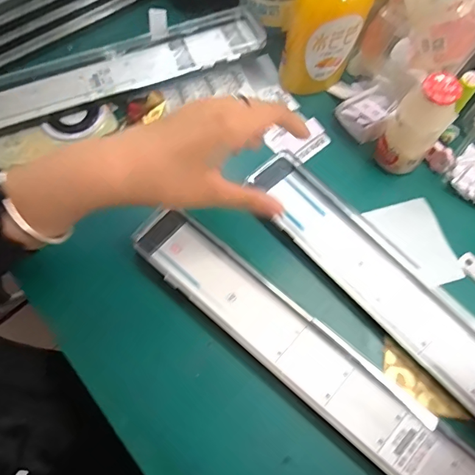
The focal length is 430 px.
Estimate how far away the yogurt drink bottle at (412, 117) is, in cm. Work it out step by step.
Opposite edges: (454, 75), (384, 170)
Physical span ~ 10.3 cm
Span in pixels = sqrt((454 - 384)**2 + (170 - 75)**2) = 118 px
Distance from the camera = focal length * physical span / span in pixels = 430 * 10.3 / 118 = 37.5 cm
